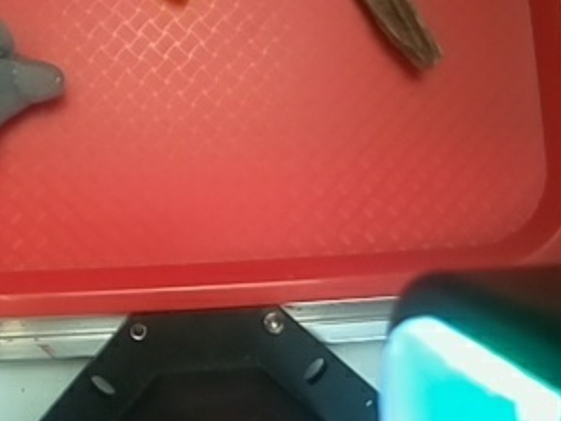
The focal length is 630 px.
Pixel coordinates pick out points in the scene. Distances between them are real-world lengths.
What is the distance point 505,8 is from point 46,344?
26.6 cm

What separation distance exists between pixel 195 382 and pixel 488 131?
0.580ft

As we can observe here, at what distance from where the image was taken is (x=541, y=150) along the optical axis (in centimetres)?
31.4

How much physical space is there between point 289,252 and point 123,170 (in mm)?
83

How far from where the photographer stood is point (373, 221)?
0.298m

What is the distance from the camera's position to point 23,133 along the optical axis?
0.864 ft

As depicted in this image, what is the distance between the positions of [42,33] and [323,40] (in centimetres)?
13.0

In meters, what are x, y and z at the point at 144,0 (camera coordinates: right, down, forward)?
(-0.061, -0.096, 0.274)

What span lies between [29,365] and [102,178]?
9.1 cm

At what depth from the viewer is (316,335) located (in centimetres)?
28.8

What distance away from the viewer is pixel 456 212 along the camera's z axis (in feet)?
1.004

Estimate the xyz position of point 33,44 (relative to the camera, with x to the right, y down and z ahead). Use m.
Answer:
(-0.110, -0.074, 0.263)

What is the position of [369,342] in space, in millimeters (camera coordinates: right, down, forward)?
(39, 59, 295)

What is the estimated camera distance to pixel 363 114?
29.5cm

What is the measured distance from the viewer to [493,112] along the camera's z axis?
30.8cm

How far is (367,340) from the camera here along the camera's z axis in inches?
11.60

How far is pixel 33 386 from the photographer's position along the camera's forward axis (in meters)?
0.273

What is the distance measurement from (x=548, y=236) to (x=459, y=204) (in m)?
0.041
